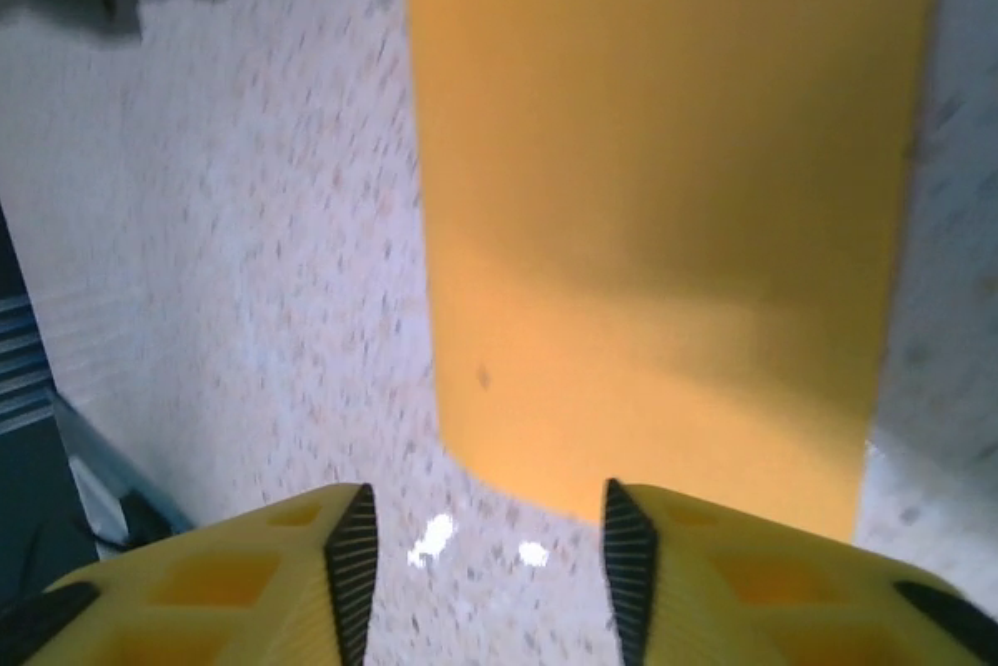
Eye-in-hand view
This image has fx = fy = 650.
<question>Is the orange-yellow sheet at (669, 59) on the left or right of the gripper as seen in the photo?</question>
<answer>right</answer>
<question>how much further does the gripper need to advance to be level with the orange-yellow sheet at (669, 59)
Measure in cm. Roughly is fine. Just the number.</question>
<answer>4</answer>
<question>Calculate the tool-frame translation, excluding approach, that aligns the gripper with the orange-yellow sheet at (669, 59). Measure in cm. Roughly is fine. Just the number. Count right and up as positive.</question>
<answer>(3, 6)</answer>
